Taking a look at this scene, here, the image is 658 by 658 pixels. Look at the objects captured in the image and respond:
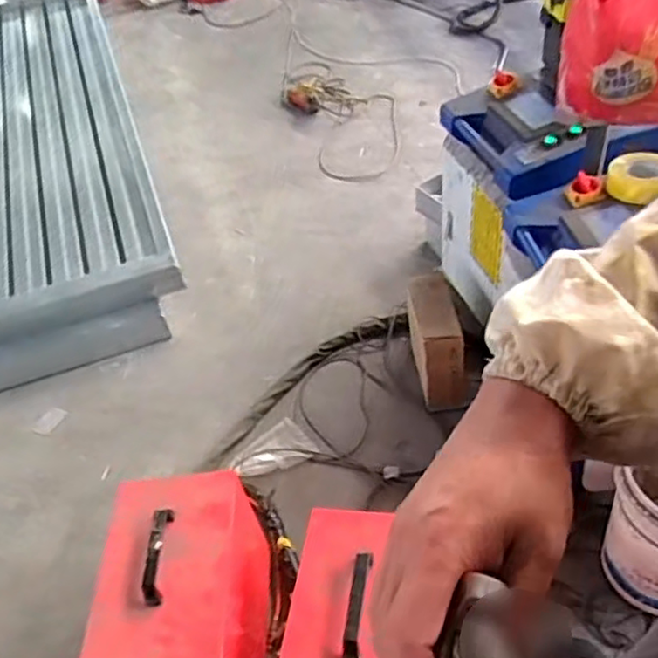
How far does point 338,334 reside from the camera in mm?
2183

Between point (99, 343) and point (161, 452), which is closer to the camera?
point (161, 452)

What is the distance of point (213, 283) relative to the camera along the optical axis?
2342mm

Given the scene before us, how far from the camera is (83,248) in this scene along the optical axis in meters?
2.446

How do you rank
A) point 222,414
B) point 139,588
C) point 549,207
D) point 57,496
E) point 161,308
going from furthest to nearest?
point 161,308, point 222,414, point 57,496, point 549,207, point 139,588

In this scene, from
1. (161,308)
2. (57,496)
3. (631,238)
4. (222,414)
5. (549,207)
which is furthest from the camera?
(161,308)

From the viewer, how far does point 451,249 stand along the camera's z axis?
199.7 cm

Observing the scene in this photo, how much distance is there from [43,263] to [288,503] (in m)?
1.270

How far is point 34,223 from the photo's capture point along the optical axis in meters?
2.610

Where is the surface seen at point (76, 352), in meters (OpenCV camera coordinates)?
(-0.820, 0.100, 2.260)

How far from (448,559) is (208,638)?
1.021 meters

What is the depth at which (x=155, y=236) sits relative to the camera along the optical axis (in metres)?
2.406

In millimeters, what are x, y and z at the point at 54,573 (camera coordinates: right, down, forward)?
(-696, 637, 1684)

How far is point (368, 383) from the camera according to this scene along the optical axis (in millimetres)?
1999

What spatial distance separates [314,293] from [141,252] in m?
0.604

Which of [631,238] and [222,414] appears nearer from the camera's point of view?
[631,238]

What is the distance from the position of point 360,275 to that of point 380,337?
13.09 inches

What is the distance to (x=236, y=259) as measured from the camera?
8.060 feet

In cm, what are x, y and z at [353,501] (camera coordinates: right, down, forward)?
(7.1, 47.0, 171.6)

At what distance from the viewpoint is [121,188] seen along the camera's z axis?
8.919 feet

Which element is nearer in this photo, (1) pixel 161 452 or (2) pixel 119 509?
(2) pixel 119 509

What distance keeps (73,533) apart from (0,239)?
123.0 cm

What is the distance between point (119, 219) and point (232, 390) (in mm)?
821
